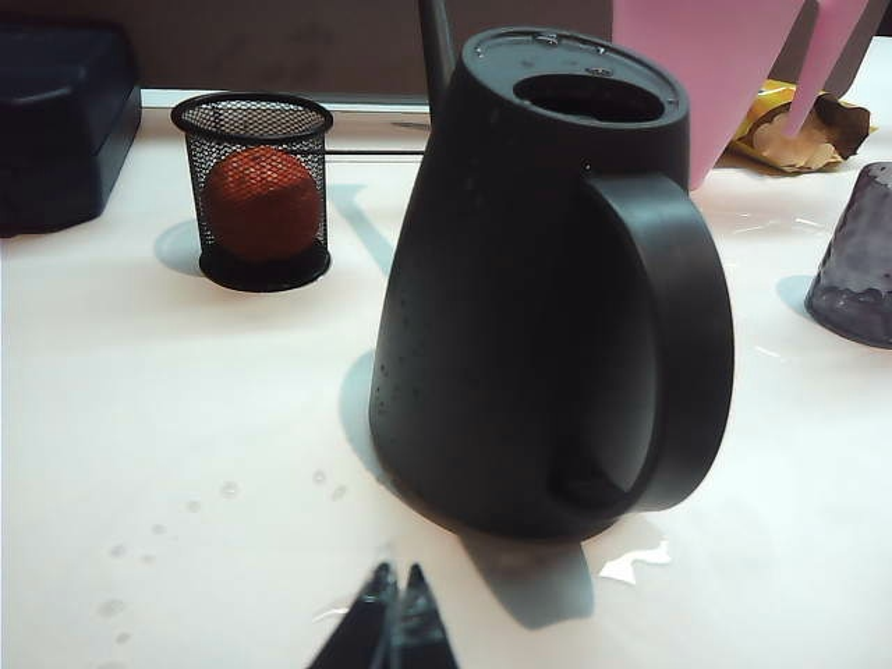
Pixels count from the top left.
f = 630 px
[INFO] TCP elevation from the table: 12.9cm
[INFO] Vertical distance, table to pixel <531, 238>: 12.9cm
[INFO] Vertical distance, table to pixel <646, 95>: 16.3cm
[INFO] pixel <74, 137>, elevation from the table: 6.0cm
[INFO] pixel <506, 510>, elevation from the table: 2.2cm
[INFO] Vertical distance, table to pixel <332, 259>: 0.0cm
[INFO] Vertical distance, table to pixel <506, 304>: 10.6cm
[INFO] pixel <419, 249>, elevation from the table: 10.8cm
